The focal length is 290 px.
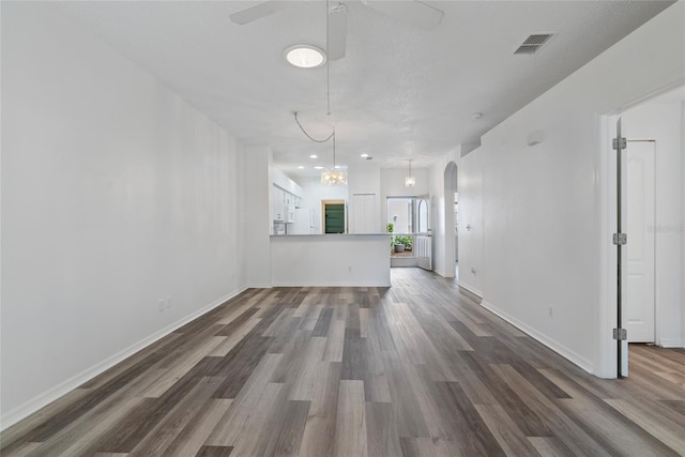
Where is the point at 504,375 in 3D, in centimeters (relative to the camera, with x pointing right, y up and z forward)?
(130, -118, 236)

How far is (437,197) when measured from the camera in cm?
750

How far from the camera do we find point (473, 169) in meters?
5.32

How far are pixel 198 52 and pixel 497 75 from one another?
9.95 feet

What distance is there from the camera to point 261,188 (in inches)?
229

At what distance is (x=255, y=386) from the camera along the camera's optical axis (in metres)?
2.21

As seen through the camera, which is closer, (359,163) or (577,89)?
(577,89)

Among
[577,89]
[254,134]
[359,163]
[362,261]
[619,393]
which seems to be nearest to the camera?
[619,393]

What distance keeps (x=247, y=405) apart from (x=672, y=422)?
2.63 meters

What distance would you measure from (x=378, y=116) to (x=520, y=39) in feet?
6.68

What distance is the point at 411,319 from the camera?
12.5 ft

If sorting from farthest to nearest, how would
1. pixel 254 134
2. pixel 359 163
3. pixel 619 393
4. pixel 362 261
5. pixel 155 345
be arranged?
pixel 359 163 → pixel 362 261 → pixel 254 134 → pixel 155 345 → pixel 619 393

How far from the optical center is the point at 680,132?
2924 millimetres

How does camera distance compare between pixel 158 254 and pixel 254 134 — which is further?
pixel 254 134

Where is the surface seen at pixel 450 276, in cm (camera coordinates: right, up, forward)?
(254, -114, 695)

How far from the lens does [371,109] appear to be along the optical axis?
160 inches

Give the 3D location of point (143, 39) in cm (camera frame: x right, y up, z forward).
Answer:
(-170, 162, 251)

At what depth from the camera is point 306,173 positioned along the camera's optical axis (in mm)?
9117

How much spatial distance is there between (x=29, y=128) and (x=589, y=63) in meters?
4.17

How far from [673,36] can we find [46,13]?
4.11 meters

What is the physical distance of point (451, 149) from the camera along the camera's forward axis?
20.7 ft

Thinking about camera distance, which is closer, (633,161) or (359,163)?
(633,161)

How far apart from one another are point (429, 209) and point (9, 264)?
7.66 meters
